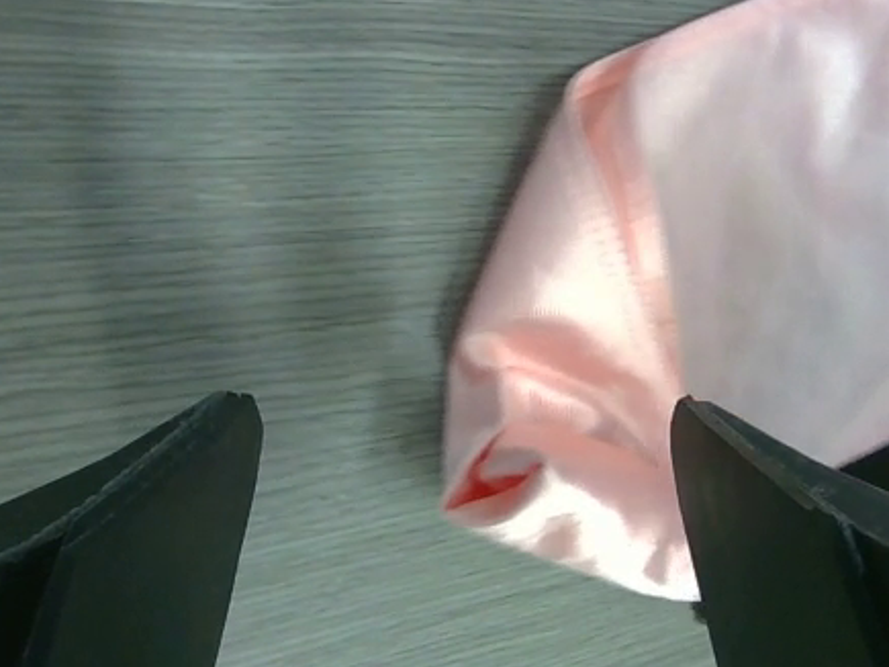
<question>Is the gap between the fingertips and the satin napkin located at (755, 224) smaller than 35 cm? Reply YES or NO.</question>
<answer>YES</answer>
